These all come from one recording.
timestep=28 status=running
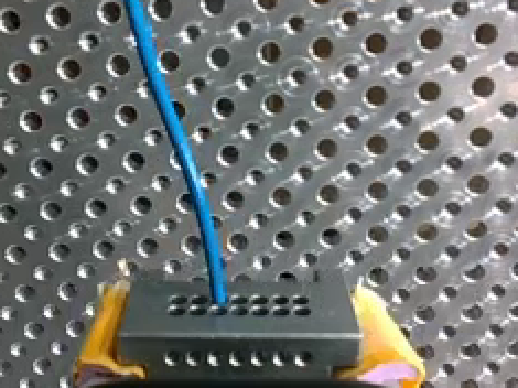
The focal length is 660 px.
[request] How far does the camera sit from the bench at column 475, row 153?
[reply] The distance from the camera to the bench at column 475, row 153 is 27.2 cm.
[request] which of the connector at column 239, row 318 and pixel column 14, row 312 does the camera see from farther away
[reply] Ranking the connector at column 239, row 318 and pixel column 14, row 312 by depth, the farther comes out as pixel column 14, row 312.
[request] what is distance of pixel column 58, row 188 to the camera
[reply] Looking through the camera, pixel column 58, row 188 is about 28.2 cm away.
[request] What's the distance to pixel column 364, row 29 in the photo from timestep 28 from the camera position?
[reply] The camera is separated from pixel column 364, row 29 in the photo from timestep 28 by 25.5 cm.
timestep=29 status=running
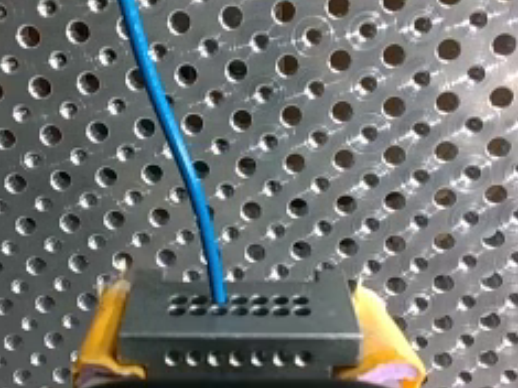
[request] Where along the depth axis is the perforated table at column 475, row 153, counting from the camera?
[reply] The distance from the camera to the perforated table at column 475, row 153 comes out to 27.0 cm.
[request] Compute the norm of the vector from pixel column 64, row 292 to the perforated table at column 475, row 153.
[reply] The distance from pixel column 64, row 292 to the perforated table at column 475, row 153 is 18.8 cm.
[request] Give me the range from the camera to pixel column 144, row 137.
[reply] Pixel column 144, row 137 lies at roughly 27.4 cm from the camera.
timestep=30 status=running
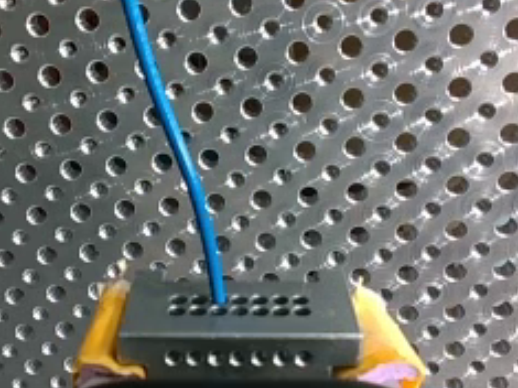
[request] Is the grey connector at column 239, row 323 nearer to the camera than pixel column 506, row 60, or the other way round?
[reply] Between pixel column 506, row 60 and the grey connector at column 239, row 323, the one more in the foreground is the grey connector at column 239, row 323.
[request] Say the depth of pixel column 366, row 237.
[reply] In this image, the depth of pixel column 366, row 237 is roughly 28.9 cm.
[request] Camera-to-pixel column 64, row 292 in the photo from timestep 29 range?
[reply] In camera coordinates, pixel column 64, row 292 in the photo from timestep 29 has a depth of 30.1 cm.
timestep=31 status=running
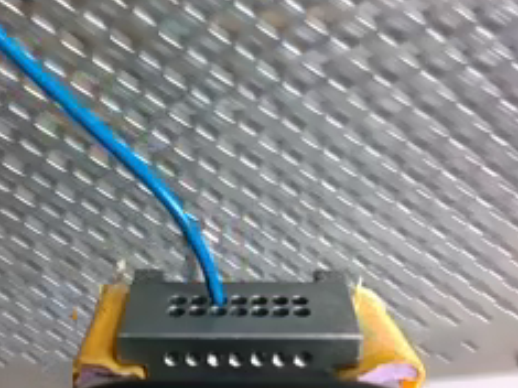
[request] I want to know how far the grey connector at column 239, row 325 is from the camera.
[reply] The depth of the grey connector at column 239, row 325 is 11.2 cm.
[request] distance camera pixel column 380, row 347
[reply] Relative to the camera, pixel column 380, row 347 sits at a depth of 11.6 cm.
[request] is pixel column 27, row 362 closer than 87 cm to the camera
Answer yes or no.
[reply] Yes.
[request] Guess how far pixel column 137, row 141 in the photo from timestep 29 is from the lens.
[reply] Pixel column 137, row 141 in the photo from timestep 29 lies at roughly 27.4 cm from the camera.
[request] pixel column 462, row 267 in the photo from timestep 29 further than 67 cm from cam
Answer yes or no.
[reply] No.
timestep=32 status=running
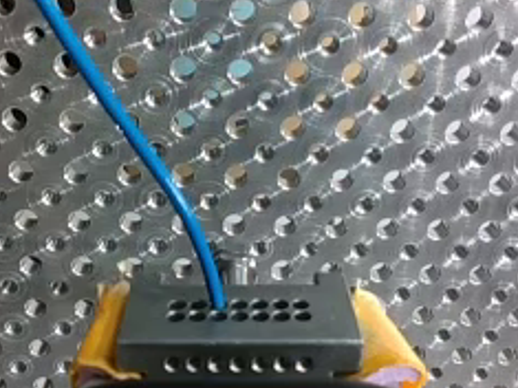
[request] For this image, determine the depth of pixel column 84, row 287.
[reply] As far as I can tell, pixel column 84, row 287 is 26.7 cm from the camera.
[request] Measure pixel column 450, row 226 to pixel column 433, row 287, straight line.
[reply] In the real scene, pixel column 450, row 226 and pixel column 433, row 287 are separated by 2.9 cm, point to point.
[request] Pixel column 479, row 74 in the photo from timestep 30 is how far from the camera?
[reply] The depth of pixel column 479, row 74 in the photo from timestep 30 is 25.9 cm.
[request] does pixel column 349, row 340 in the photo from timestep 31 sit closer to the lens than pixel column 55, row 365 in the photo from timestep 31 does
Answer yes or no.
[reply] Yes.
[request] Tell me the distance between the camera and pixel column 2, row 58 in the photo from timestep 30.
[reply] Pixel column 2, row 58 in the photo from timestep 30 sits 26.5 cm from the camera.
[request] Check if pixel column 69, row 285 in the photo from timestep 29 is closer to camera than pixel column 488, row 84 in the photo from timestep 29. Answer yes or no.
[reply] No.
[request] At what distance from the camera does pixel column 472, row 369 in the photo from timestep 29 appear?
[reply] The distance from the camera to pixel column 472, row 369 in the photo from timestep 29 comes out to 30.8 cm.
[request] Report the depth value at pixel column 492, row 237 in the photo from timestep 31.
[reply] The distance between the lens and pixel column 492, row 237 in the photo from timestep 31 is 37.3 cm.
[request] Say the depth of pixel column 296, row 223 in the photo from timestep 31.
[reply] The estimated depth of pixel column 296, row 223 in the photo from timestep 31 from the camera is 35.2 cm.
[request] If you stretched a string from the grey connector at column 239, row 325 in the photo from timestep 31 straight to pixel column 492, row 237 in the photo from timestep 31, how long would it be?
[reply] The Euclidean distance from the grey connector at column 239, row 325 in the photo from timestep 31 to pixel column 492, row 237 in the photo from timestep 31 measures 29.3 cm.
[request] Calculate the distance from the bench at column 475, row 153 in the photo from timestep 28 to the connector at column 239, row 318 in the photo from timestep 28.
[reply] A string stretched from the bench at column 475, row 153 in the photo from timestep 28 to the connector at column 239, row 318 in the photo from timestep 28 would measure 18.6 cm.
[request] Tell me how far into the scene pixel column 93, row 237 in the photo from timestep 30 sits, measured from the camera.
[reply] The distance from the camera to pixel column 93, row 237 in the photo from timestep 30 comes out to 29.3 cm.
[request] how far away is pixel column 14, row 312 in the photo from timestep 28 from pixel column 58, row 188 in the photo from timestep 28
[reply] distance from pixel column 58, row 188 in the photo from timestep 28 to pixel column 14, row 312 in the photo from timestep 28 is roughly 7.1 cm
